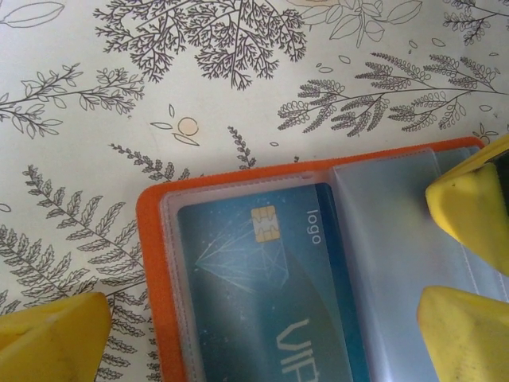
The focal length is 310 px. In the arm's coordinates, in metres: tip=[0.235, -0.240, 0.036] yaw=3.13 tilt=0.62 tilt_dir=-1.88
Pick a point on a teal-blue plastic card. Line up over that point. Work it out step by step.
Teal-blue plastic card: pixel (262, 302)
Where the gripper would land: (259, 300)
Error right in the image ≈ 0.001 m
Error up in the image ≈ -0.001 m
Image right, in the arm's axes = (cos(yaw), sin(yaw)) = (cos(3.13), sin(3.13)) = (-1.000, 0.012)
Image up, in the arm's axes = (-sin(yaw), cos(yaw)) = (-0.012, -1.000)
Move = error right × image right + error up × image up = 0.001 × (-1.000, 0.012) + (-0.001) × (-0.012, -1.000) = (-0.001, 0.001) m
Target = tip + move = (0.235, -0.240) + (-0.001, 0.001) = (0.234, -0.239) m
Distance to move = √((-0.001)² + 0.001²) = 0.001 m
Already lined up (within 0.02 m)? 0.001 < 0.02, so yes
